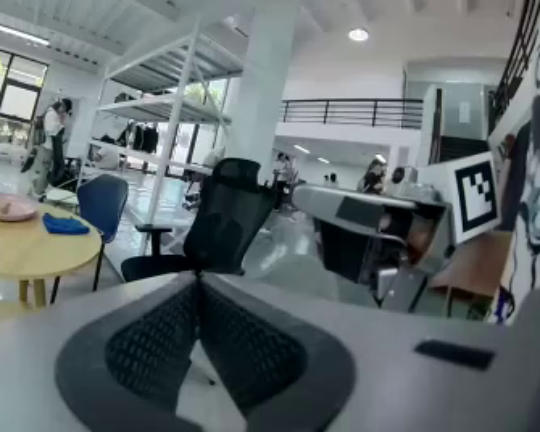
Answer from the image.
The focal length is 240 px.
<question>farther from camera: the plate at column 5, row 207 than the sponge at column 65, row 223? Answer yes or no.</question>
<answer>no</answer>
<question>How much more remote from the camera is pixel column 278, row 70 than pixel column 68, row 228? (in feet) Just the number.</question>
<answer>3.0</answer>
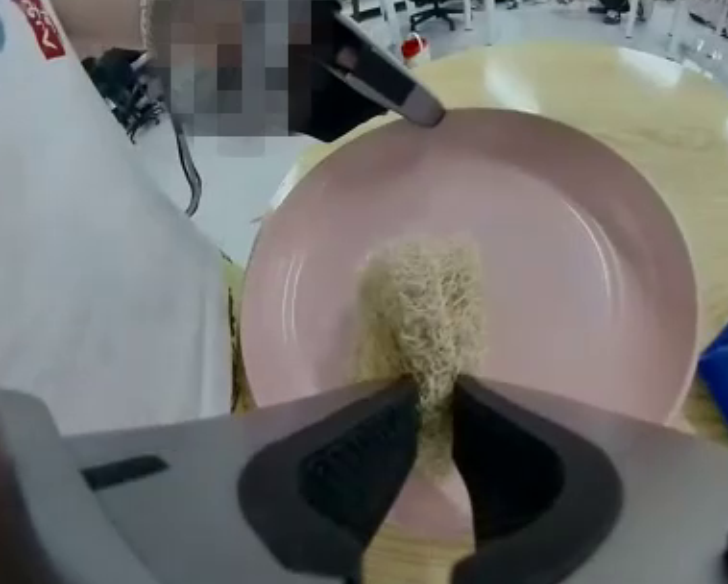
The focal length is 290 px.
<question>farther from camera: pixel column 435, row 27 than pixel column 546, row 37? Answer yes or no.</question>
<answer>yes</answer>
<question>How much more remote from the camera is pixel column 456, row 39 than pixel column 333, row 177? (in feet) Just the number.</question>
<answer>5.2</answer>
